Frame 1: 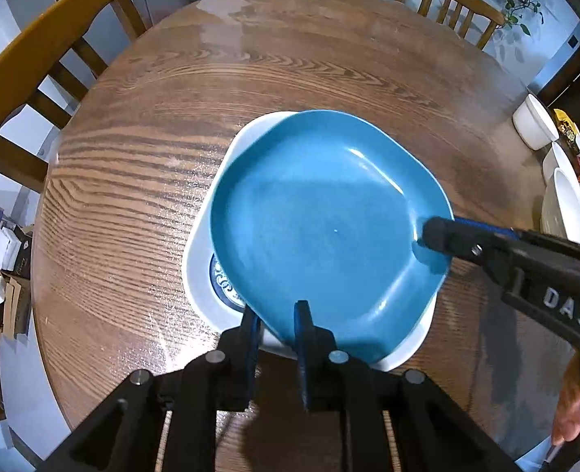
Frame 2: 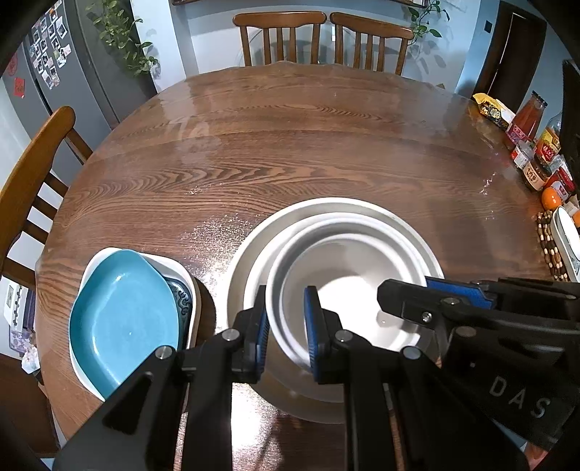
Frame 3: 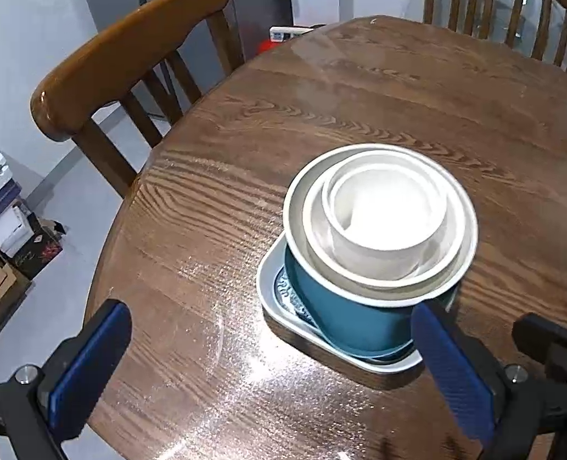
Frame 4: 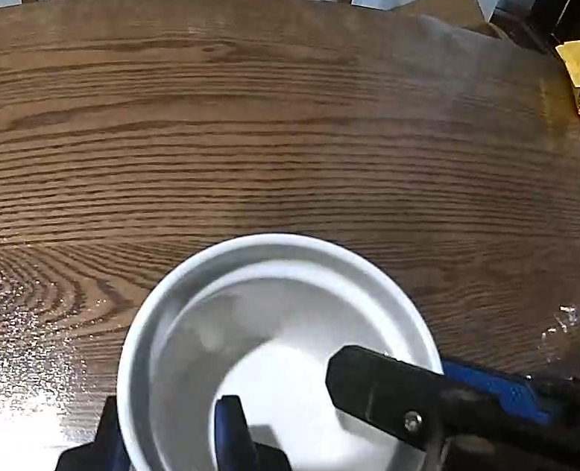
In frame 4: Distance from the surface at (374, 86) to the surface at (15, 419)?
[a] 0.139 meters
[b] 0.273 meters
b
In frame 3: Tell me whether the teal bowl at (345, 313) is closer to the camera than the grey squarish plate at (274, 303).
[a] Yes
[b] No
a
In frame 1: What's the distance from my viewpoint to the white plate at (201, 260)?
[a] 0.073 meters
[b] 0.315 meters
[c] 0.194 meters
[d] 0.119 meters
d
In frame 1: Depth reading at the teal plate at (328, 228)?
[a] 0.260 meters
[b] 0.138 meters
b
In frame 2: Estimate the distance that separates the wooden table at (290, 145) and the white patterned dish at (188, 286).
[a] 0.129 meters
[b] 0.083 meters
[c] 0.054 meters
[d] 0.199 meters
d
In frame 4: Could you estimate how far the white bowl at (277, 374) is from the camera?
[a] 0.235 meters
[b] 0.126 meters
b
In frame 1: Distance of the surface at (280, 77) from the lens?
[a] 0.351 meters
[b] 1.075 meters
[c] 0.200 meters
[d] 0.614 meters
c
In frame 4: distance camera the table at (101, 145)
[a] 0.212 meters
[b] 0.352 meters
a
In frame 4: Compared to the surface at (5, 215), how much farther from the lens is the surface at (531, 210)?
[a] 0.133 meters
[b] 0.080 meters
b
